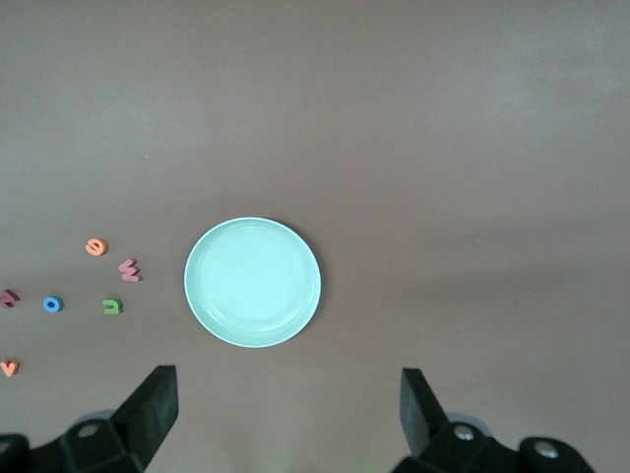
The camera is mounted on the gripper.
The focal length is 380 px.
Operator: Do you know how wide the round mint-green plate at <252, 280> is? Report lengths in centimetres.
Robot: Looks like 19.9 cm.
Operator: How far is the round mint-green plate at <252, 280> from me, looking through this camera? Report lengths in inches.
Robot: Somewhere near 22.6 in.
